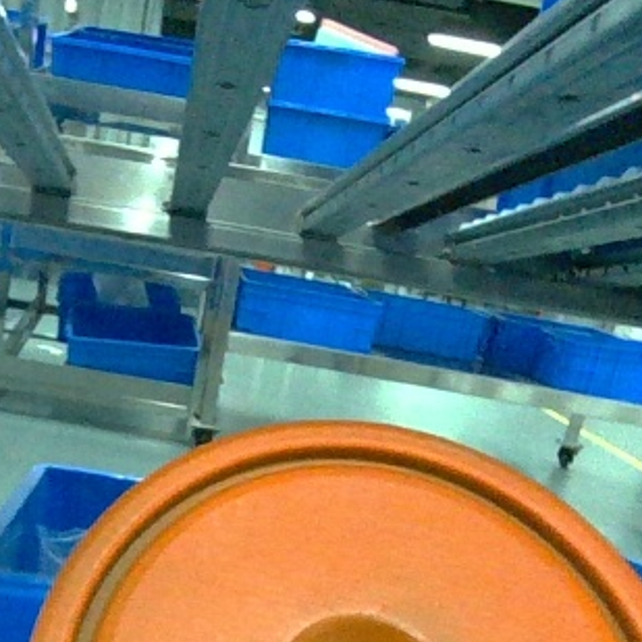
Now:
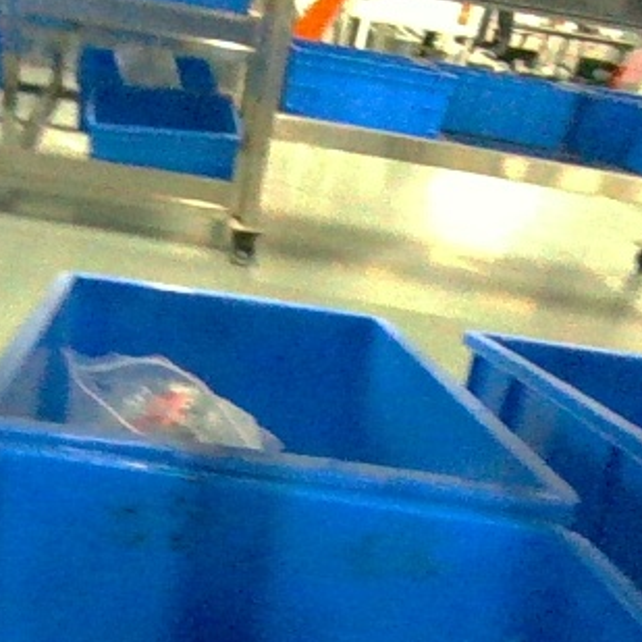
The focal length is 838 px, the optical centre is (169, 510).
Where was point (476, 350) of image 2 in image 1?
hidden
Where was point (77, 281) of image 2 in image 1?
[49, 471]
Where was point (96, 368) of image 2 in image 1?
[62, 540]
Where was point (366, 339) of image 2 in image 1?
hidden
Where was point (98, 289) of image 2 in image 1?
[67, 478]
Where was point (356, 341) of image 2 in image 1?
hidden
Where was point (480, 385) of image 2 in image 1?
hidden
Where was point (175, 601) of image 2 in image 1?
out of view
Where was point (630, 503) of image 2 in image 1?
out of view
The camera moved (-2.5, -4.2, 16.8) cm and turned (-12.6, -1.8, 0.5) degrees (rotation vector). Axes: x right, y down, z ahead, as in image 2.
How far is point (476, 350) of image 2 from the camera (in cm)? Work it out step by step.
Match in image 1: hidden, so can't triangulate
Depth by eye ≈ 86.4 cm
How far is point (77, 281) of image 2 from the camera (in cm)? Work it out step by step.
Match in image 1: (49, 471)
Lens distortion: small
Without the rotation = (49, 471) rotated by (12.6, 1.8, -0.5) degrees = (71, 283)
Parallax in x = 71 - 77 = -6 px, too small to triangulate
Depth by eye ≈ 85.3 cm
